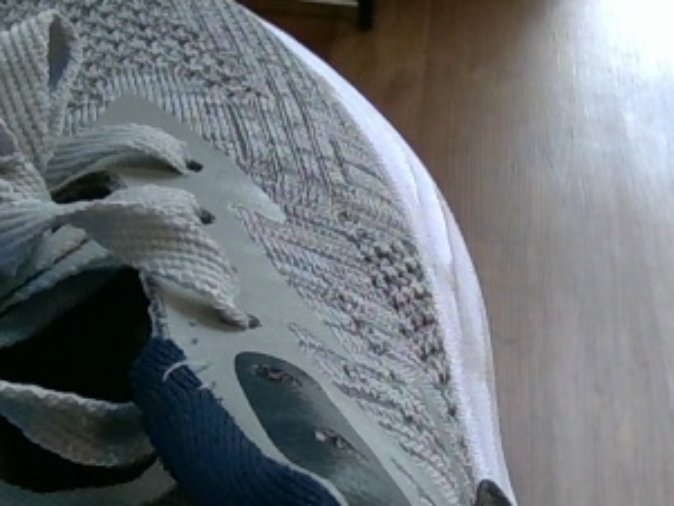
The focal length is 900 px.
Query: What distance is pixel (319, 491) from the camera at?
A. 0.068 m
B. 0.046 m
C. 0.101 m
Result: A
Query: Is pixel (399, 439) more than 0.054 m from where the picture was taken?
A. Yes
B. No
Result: A
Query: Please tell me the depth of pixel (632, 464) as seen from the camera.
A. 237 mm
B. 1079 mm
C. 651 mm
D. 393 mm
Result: C
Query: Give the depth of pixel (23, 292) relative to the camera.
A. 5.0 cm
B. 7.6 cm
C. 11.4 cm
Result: C
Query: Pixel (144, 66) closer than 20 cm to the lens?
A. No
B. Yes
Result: B
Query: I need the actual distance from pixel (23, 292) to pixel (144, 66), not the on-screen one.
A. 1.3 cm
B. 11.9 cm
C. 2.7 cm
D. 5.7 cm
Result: D
